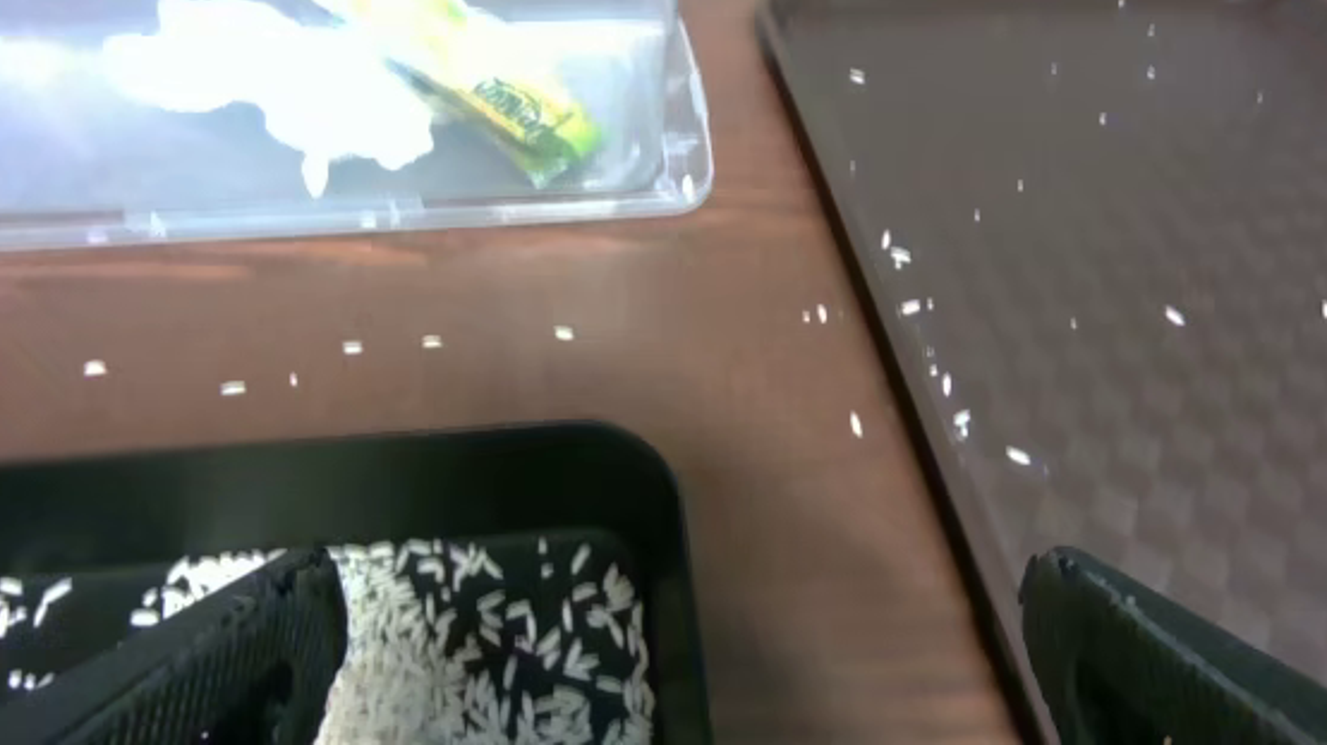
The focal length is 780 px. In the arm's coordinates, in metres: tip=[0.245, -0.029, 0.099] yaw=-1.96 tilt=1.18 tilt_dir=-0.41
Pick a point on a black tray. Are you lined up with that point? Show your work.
Black tray: pixel (1122, 142)
Where the gripper would land if it went straight down: below the picture
Error right in the picture ≈ 0.194 m
Error up in the picture ≈ 0.239 m
Picture right, in the arm's axes = (cos(yaw), sin(yaw)) = (cos(-1.96), sin(-1.96)) = (-0.379, -0.925)
Picture up, in the arm's axes = (-sin(yaw), cos(yaw)) = (0.925, -0.379)
Move = error right * picture right + error up * picture up = 0.194 * (-0.379, -0.925) + 0.239 * (0.925, -0.379) = (0.148, -0.270) m
Target = tip + move = (0.245, -0.029) + (0.148, -0.270) = (0.393, -0.299) m
Distance to move = sqrt(0.148^2 + (-0.270)^2) = 0.308 m
Lined up (within 0.02 m)? 0.308 >= 0.02, so no
